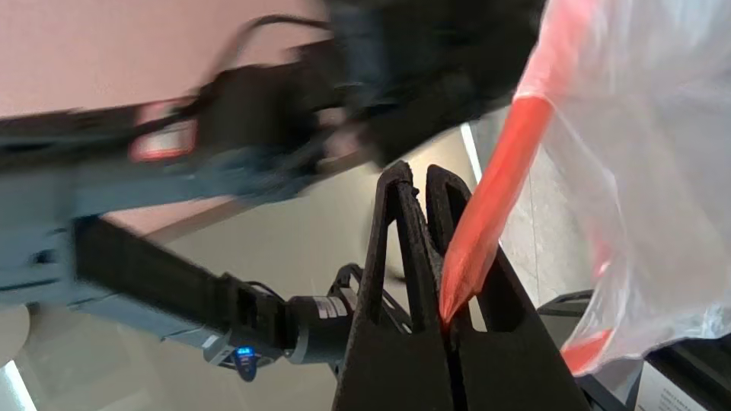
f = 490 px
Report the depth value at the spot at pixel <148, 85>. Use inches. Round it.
Depth: 24 in.
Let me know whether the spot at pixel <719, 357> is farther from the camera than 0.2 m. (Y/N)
Y
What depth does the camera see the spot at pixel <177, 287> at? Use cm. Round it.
Maybe 49 cm.
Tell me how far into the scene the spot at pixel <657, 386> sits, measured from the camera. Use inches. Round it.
18 in, roughly.
